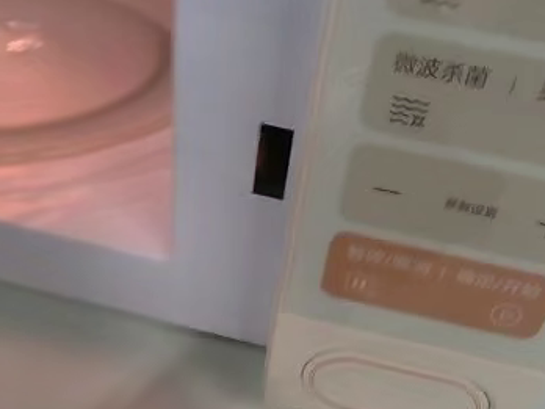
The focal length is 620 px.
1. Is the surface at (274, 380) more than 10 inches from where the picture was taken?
No
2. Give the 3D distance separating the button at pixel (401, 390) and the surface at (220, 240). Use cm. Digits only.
7.3
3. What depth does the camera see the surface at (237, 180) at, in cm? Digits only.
18.4
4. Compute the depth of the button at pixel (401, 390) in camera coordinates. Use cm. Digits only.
18.6
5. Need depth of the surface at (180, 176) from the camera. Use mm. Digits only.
188
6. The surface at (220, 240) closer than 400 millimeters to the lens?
Yes
